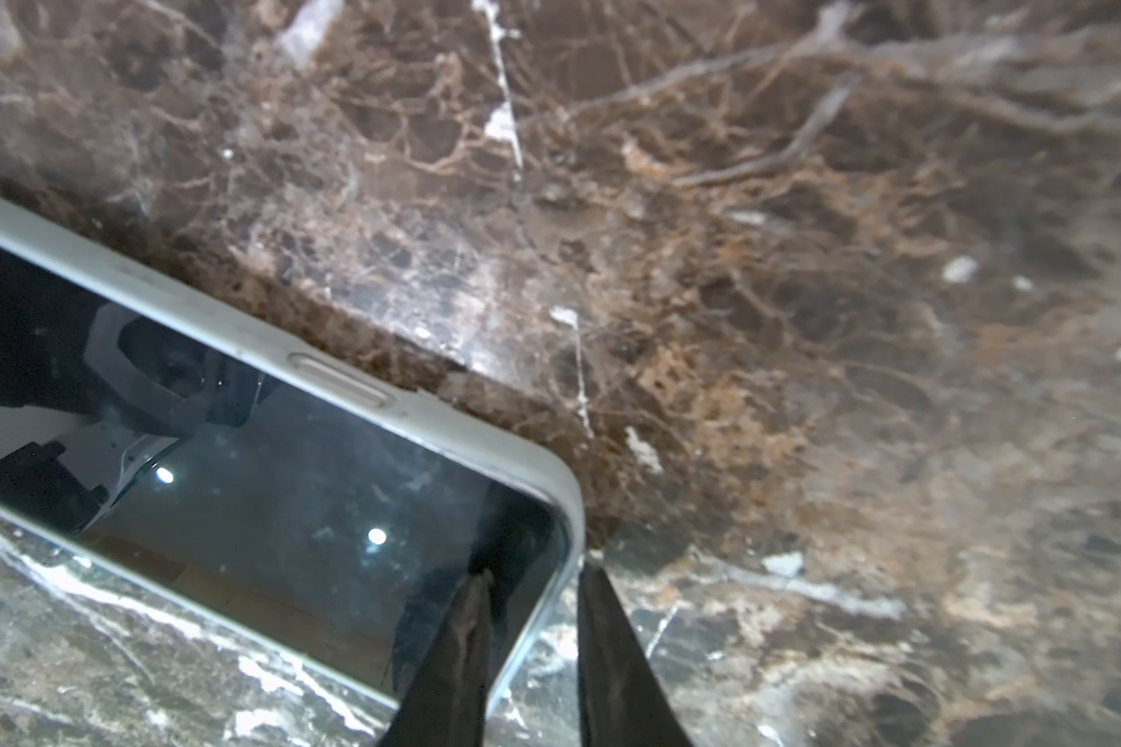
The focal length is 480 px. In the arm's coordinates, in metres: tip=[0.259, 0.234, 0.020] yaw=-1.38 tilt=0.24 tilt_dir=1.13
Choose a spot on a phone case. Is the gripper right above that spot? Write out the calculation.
Phone case: at (418, 417)
Spot straight below the gripper: (529, 595)
Gap right in the image: about -0.021 m
Gap up in the image: about 0.035 m
Image right, in the arm's axes = (cos(yaw), sin(yaw)) = (cos(-1.38), sin(-1.38)) = (0.190, -0.982)
Image up, in the arm's axes = (-sin(yaw), cos(yaw)) = (0.982, 0.190)
Move = gap right * image right + gap up * image up = -0.021 * (0.190, -0.982) + 0.035 * (0.982, 0.190) = (0.030, 0.027) m
Target = tip + move = (0.259, 0.234) + (0.030, 0.027) = (0.289, 0.261) m
Distance to move = sqrt(0.030^2 + 0.027^2) = 0.040 m
Lined up (within 0.02 m)? 0.040 >= 0.02, so no
